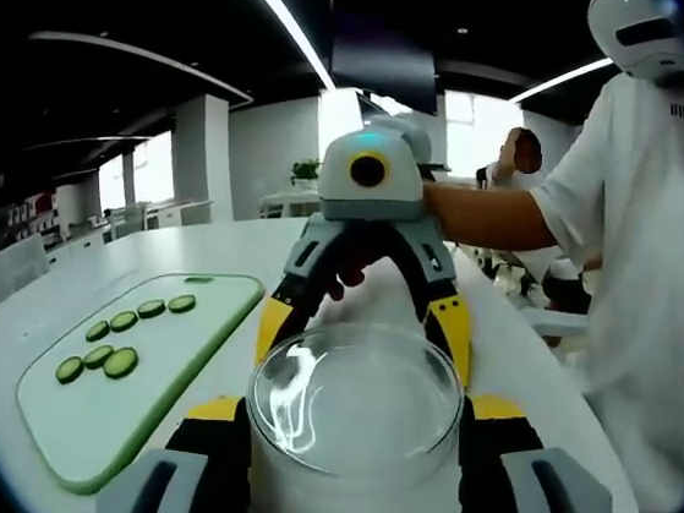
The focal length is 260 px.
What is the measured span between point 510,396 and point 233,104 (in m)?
5.612

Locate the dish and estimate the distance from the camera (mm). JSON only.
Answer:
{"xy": [355, 398], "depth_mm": 115}

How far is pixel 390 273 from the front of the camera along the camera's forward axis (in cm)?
29.9

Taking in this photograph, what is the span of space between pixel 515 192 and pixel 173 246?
0.652 metres

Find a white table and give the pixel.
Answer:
(198, 239)

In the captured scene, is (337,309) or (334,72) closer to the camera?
(337,309)

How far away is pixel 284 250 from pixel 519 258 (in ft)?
4.179

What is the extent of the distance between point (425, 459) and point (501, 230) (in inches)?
10.36

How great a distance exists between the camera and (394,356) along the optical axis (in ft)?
0.462

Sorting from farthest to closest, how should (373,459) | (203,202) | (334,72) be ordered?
(203,202) > (334,72) > (373,459)

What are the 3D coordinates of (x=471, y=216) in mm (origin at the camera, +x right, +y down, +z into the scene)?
(144, -47, 261)

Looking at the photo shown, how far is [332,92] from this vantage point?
418.8 cm

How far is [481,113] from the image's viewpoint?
392.1 cm

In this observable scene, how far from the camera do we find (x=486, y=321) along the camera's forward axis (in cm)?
18.4

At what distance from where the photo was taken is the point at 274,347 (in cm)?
13.7

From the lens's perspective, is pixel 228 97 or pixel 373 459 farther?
pixel 228 97

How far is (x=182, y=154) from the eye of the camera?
356.2 centimetres

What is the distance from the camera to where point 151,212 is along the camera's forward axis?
2344 millimetres

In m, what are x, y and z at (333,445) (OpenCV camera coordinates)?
(-0.005, 0.079, 0.089)
